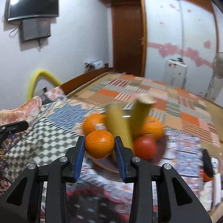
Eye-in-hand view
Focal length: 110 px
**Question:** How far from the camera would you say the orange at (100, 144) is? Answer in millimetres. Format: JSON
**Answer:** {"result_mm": 101}

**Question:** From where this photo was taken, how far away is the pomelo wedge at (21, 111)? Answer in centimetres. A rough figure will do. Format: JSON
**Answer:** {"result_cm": 14}

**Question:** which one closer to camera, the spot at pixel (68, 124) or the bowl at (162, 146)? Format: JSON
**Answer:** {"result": "bowl at (162, 146)"}

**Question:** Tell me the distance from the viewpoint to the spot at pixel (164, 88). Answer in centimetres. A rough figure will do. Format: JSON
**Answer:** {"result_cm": 101}

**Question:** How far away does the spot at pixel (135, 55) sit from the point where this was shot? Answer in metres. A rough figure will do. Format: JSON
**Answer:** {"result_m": 2.31}

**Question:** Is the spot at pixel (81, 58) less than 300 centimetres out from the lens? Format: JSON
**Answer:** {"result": true}

